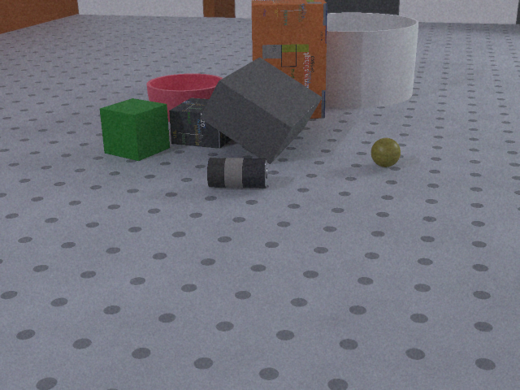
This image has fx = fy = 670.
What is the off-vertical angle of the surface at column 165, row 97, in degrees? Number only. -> 2
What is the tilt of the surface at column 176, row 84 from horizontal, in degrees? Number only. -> 86
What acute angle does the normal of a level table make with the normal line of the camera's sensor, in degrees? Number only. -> 68
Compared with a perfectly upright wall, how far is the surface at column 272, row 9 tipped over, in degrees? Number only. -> 1
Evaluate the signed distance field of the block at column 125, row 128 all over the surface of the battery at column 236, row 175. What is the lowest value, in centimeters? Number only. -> 9.5
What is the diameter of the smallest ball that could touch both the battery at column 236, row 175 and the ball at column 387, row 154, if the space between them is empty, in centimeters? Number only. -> 10.4
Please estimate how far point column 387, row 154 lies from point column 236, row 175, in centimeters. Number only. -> 14.5
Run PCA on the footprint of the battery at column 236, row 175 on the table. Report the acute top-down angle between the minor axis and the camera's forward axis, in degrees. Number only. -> 5
